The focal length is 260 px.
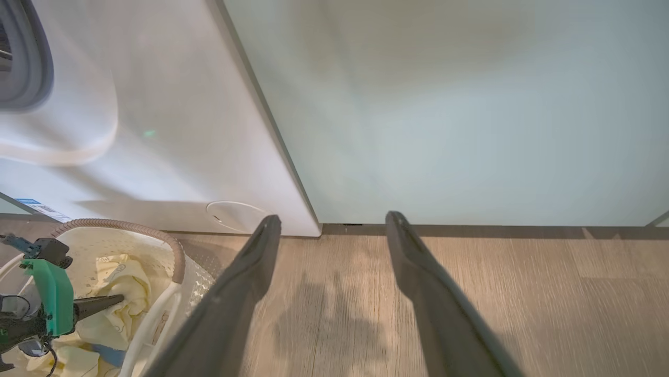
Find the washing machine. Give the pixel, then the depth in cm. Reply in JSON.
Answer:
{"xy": [157, 131], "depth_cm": 24.3}

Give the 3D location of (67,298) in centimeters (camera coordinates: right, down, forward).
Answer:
(-32.0, 13.1, 28.8)

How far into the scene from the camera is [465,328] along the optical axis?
59mm

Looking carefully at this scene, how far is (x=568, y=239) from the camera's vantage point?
0.386 metres

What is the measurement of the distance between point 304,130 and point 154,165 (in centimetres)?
19.6

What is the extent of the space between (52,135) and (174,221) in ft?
0.652

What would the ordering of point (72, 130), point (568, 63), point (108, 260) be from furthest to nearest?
point (108, 260)
point (72, 130)
point (568, 63)

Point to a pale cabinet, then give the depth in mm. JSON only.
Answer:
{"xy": [444, 104], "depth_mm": 187}

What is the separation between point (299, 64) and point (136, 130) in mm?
185

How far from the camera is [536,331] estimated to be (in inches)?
12.97

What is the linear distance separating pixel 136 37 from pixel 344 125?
158mm

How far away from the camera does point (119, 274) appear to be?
43.4 cm

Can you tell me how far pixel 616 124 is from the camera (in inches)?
7.21

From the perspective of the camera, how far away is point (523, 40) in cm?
14.3

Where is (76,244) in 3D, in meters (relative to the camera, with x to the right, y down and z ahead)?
(-0.413, 0.089, 0.391)

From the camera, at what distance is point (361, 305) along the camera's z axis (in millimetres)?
379

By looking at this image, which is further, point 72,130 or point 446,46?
point 72,130

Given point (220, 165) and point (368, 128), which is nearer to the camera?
point (368, 128)

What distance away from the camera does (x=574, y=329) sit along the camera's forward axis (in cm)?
32.2
